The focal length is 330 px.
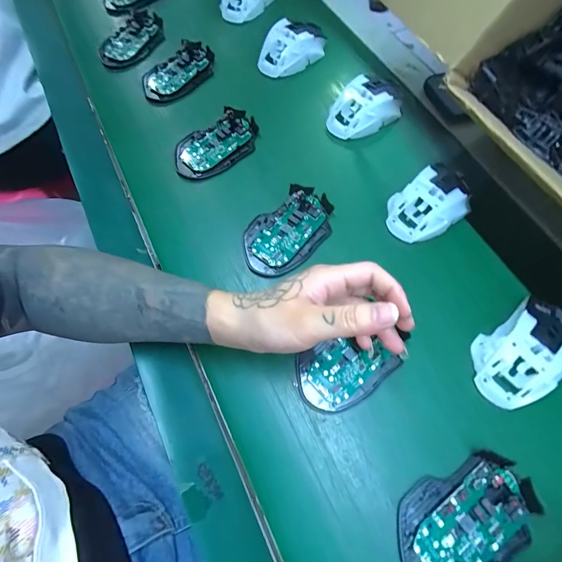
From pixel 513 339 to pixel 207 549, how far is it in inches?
12.24

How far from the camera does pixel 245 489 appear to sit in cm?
27.9

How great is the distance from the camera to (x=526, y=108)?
0.29 m

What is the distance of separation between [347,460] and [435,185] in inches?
11.46

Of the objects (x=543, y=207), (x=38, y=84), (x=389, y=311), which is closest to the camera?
(x=389, y=311)

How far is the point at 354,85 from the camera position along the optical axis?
41.5cm

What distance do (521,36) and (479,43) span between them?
5.1 cm

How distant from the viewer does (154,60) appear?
487mm

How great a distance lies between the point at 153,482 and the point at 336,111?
0.52m

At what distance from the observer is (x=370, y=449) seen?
28.9 centimetres

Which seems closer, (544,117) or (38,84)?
(544,117)

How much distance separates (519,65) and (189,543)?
59.5 cm

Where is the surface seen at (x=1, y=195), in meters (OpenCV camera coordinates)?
(-0.625, -0.190, 0.738)

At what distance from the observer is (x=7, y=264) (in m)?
0.28

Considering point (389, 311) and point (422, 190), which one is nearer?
point (389, 311)

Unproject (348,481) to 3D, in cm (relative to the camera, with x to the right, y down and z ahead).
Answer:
(5.7, 16.9, 27.9)

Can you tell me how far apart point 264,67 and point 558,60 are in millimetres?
345

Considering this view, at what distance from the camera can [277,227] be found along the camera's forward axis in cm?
36.7

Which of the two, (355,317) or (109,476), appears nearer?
(355,317)

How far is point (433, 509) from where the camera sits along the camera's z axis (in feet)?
0.86

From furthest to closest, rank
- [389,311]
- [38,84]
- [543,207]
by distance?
1. [38,84]
2. [543,207]
3. [389,311]

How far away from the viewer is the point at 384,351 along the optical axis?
315 mm

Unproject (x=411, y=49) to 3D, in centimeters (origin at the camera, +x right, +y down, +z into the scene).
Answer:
(19.9, -35.3, 50.4)
